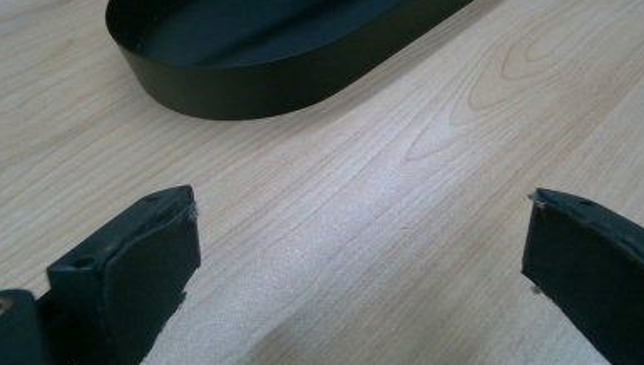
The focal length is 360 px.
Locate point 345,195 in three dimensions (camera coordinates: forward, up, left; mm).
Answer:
(150, -5, -10)

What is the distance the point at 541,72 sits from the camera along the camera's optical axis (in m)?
0.184

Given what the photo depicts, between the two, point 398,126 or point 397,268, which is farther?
point 398,126

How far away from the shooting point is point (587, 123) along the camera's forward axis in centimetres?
16.2

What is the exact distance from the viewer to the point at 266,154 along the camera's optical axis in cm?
16.6

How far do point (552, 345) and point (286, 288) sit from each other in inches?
3.41

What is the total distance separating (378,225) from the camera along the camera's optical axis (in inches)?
5.53

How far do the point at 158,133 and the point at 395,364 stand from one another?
147 mm

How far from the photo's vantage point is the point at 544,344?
0.111 m

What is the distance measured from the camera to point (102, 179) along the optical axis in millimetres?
164

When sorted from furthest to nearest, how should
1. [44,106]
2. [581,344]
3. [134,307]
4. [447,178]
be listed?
[44,106] > [447,178] > [581,344] > [134,307]

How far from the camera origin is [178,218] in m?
0.081

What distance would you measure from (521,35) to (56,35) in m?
0.294

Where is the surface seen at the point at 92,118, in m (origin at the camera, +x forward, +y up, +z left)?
(0.189, 0.034, 0.119)

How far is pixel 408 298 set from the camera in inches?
4.84

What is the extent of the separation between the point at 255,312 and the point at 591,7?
255 millimetres

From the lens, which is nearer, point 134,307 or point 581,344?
point 134,307

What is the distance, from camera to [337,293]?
12.6 centimetres

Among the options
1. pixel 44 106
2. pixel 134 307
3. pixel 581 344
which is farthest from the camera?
pixel 44 106

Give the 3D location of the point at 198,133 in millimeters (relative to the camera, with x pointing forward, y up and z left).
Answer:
(177, 24, 60)

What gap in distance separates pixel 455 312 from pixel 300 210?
0.223 feet

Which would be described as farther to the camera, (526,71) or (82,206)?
(526,71)

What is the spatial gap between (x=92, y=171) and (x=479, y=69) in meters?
0.198
